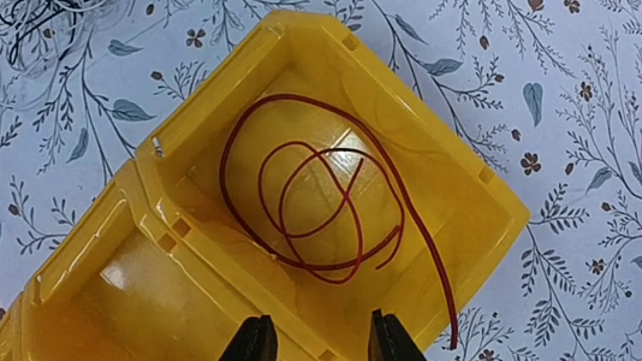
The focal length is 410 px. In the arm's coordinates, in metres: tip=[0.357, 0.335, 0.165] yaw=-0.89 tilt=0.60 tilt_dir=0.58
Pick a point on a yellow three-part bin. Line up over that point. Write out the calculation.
Yellow three-part bin: pixel (126, 318)
Going straight down, the gripper lands at: (302, 247)
Error right in the picture: about -0.118 m
Error up in the picture: about -0.051 m
Picture right, in the arm's axes = (cos(yaw), sin(yaw)) = (cos(-0.89), sin(-0.89)) = (0.629, -0.777)
Picture up, in the arm's axes = (-sin(yaw), cos(yaw)) = (0.777, 0.629)
Move = error right * picture right + error up * picture up = -0.118 * (0.629, -0.777) + (-0.051) * (0.777, 0.629) = (-0.114, 0.060) m
Target = tip + move = (0.357, 0.335) + (-0.114, 0.060) = (0.243, 0.395) m
Length of the move = sqrt((-0.114)^2 + 0.060^2) = 0.129 m
Lined up to begin with (within 0.02 m)? 0.129 >= 0.02, so no
